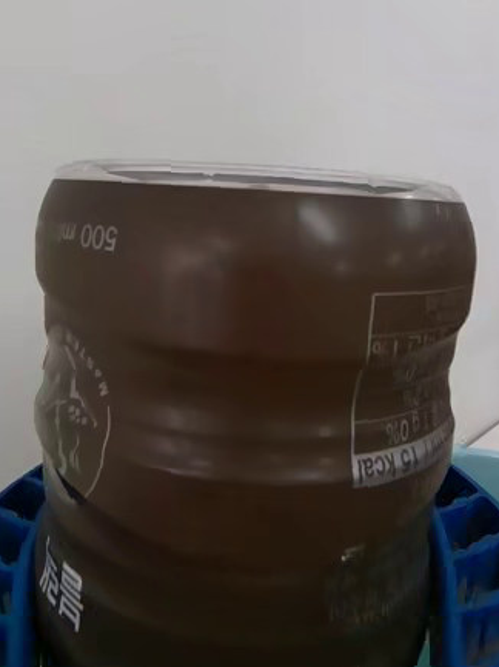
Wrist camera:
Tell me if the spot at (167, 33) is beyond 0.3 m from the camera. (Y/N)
N

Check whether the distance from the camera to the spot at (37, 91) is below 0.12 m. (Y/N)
N

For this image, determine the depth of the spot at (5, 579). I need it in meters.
Approximately 0.099 m

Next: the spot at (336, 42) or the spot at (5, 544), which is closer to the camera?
The spot at (5, 544)

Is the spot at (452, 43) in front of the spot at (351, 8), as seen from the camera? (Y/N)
N

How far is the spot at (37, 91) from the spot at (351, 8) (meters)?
Approximately 0.151 m

